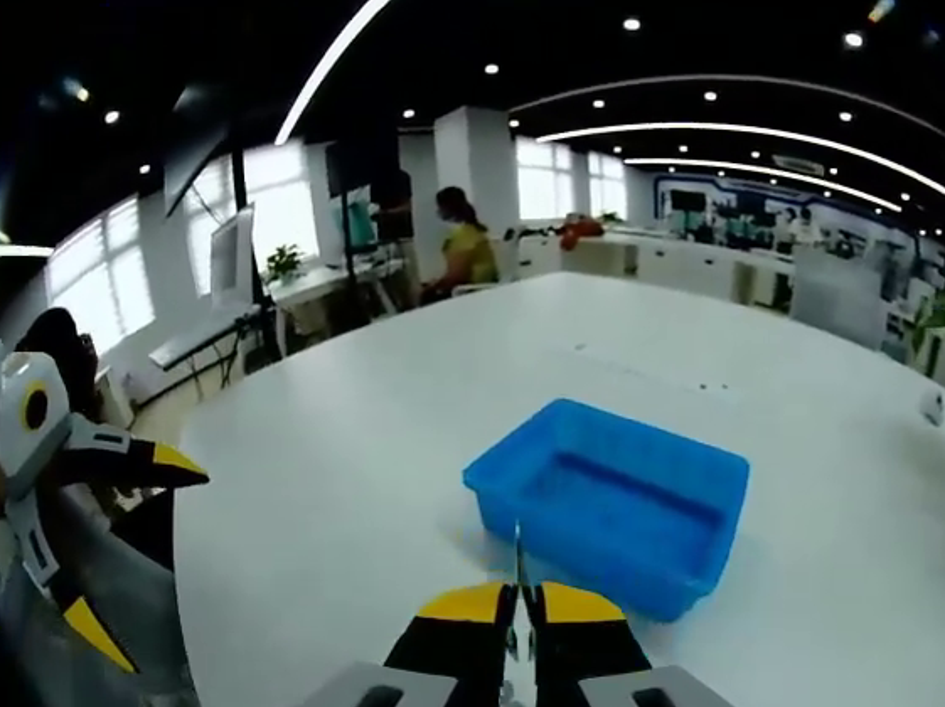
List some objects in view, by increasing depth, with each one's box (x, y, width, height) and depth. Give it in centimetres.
1. blue plastic basket: [463, 399, 287, 222], 24.4 cm
2. computer monitor: [325, 128, 79, 77], 129.2 cm
3. white desk: [268, 259, 135, 98], 181.2 cm
4. green potted plant: [266, 244, 36, 39], 233.9 cm
5. computer monitor: [736, 192, 29, 23], 371.8 cm
6. computer monitor: [670, 190, 36, 22], 417.9 cm

